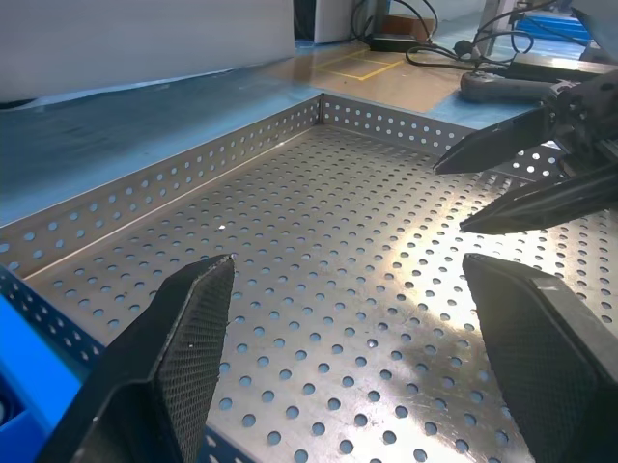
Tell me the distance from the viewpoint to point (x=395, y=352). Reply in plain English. Point (x=395, y=352) sits 20.5 cm from the camera.
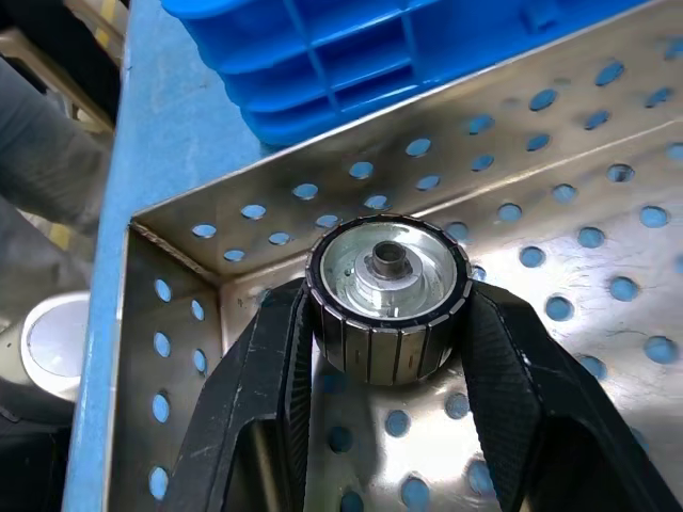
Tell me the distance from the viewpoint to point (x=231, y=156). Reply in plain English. Point (x=231, y=156) sits 16.5 cm from the camera.
